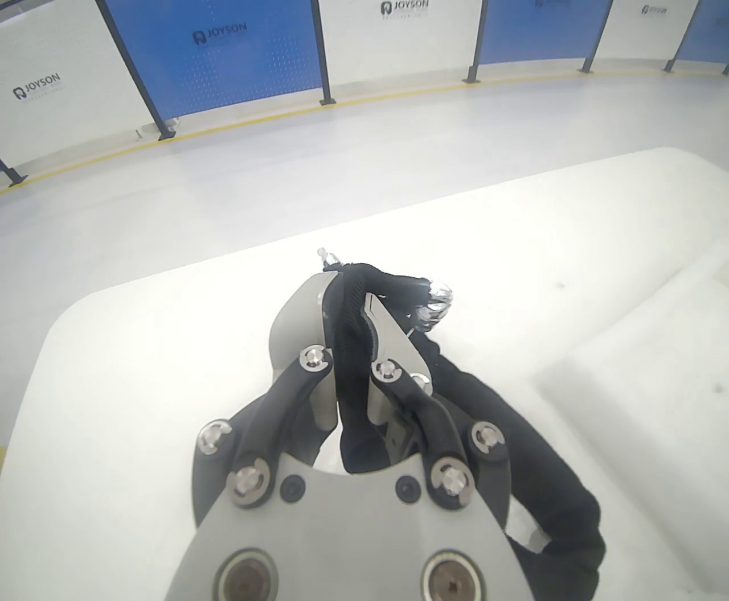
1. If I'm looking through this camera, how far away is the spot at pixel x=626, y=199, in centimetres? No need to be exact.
Approximately 34 cm.
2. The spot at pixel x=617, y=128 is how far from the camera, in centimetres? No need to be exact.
Depth: 185 cm.
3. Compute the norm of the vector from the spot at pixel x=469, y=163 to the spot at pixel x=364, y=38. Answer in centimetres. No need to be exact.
153 cm
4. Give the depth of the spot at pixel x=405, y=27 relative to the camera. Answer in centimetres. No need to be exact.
It's about 212 cm away.
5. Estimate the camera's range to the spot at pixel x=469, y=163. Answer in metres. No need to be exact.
Estimated at 1.67 m.
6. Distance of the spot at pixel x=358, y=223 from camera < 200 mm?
No
